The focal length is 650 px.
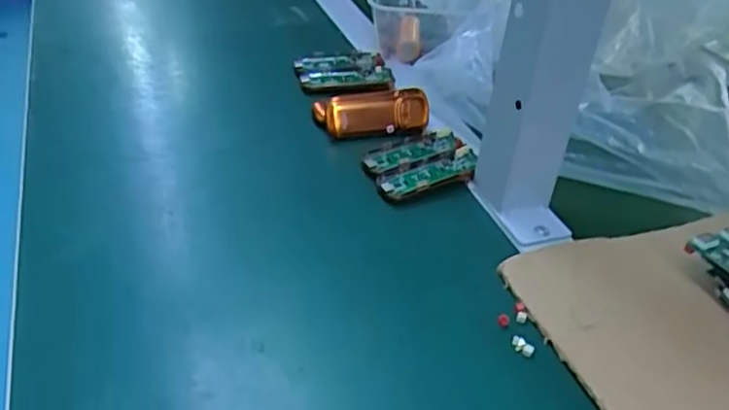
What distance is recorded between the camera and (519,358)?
0.35 m

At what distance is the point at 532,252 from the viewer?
413mm

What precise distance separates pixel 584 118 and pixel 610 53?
0.07m

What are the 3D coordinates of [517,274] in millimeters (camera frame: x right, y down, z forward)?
(93, 42, 394)

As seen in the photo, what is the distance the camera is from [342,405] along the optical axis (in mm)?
317

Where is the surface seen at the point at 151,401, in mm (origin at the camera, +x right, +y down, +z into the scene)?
(-102, 94, 310)

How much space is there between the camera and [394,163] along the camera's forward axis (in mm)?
471

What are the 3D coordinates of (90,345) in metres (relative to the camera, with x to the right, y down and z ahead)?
(-0.145, 0.074, 0.343)

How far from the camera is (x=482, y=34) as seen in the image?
51.5 cm

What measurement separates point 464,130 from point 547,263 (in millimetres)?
158

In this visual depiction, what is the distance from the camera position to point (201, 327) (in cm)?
35.2

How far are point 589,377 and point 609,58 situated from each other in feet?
0.97

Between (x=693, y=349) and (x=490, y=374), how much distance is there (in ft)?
0.38

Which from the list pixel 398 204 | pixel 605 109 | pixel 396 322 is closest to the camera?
pixel 396 322

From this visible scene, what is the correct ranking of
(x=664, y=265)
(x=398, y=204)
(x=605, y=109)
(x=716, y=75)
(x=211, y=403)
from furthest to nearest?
(x=716, y=75)
(x=605, y=109)
(x=398, y=204)
(x=664, y=265)
(x=211, y=403)

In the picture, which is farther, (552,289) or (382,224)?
(382,224)

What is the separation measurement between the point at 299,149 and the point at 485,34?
0.17 metres

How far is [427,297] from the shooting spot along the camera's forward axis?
0.37 meters

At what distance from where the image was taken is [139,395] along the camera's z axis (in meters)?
0.31

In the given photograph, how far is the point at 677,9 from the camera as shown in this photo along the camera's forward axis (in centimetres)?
63.5

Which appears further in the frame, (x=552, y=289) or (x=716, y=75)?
(x=716, y=75)

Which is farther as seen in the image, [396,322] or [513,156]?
[513,156]
